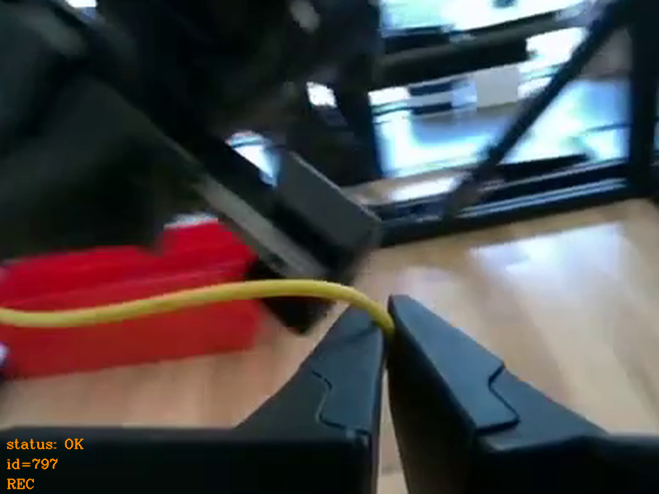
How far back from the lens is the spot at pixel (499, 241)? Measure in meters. about 0.636 m
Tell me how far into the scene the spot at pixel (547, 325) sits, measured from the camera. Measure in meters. about 0.502 m
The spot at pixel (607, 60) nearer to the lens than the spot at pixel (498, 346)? nope
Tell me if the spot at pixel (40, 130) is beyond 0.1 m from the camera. yep
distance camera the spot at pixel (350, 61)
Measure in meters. about 0.248 m
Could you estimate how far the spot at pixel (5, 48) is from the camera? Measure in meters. about 0.156 m
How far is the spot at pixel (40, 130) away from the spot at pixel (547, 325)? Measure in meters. about 0.457 m
